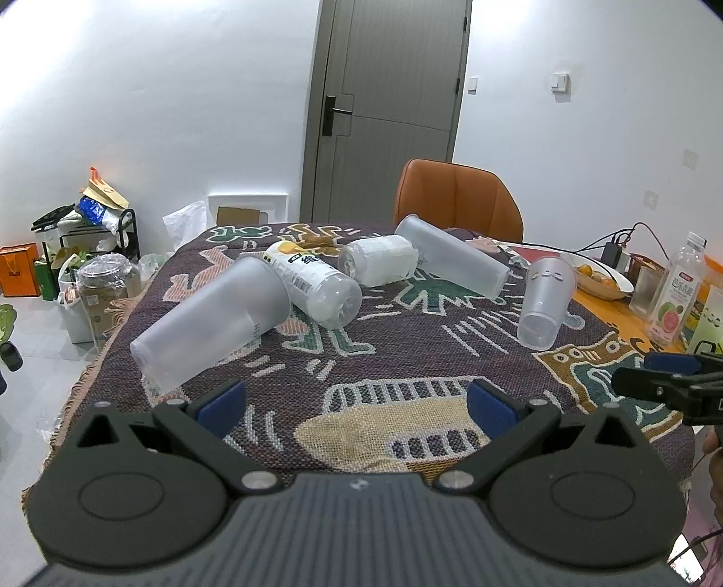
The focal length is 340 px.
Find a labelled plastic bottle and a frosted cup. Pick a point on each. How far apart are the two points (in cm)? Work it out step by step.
Labelled plastic bottle: at (327, 294), depth: about 34.9 cm
Frosted cup: at (244, 302), depth: about 29.5 cm
Difference across the image: about 7.2 cm
Depth difference = 34.9 - 29.5 = 5.4 cm
Straight-line distance = sqrt(difference across the image^2 + depth difference^2) = sqrt(7.2^2 + 5.4^2) = 9.0 cm
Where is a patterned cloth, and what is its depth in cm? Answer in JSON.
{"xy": [367, 396], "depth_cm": 28.6}
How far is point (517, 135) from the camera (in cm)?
126.4
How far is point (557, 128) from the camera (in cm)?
102.2
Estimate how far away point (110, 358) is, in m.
0.271
